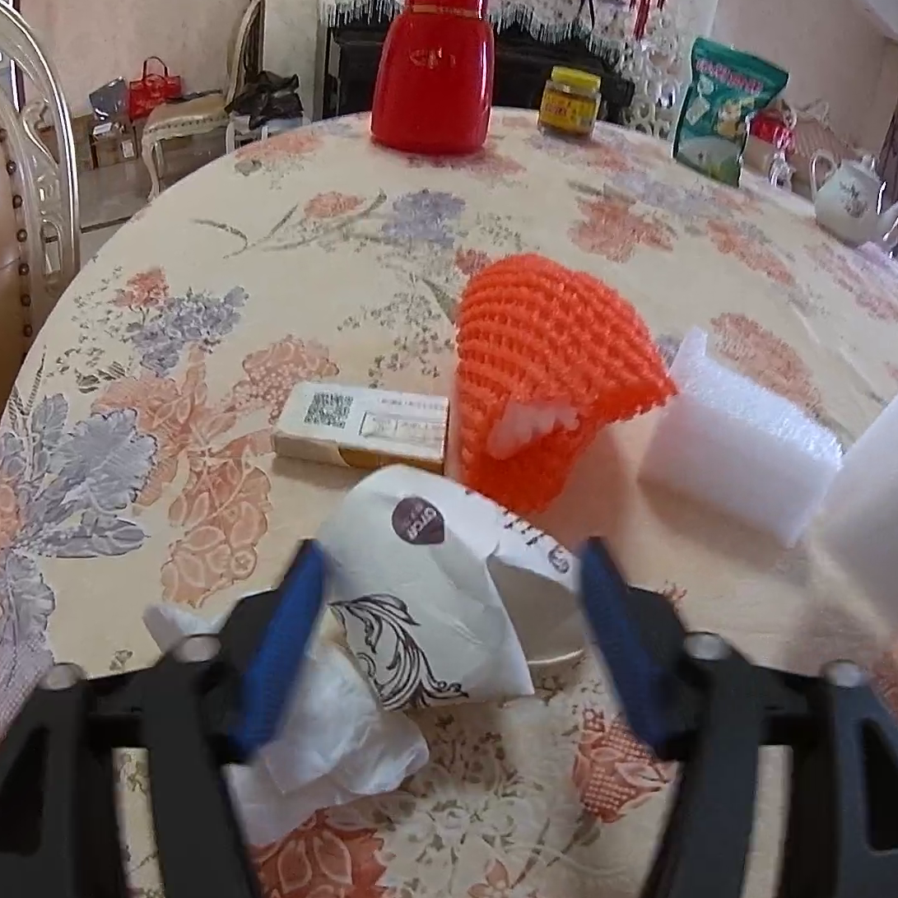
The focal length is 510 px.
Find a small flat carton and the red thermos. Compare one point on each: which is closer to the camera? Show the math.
Small flat carton: at (365, 426), depth ≈ 19.0 cm
Red thermos: at (435, 64), depth ≈ 43.5 cm
Depths: 19.0 < 43.5
Answer: small flat carton
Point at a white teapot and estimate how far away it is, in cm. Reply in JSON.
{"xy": [855, 200], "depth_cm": 58.4}
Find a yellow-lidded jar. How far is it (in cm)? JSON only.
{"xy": [569, 99], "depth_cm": 62.0}
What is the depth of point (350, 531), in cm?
12.3
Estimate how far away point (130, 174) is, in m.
2.50
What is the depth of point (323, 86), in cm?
186.2
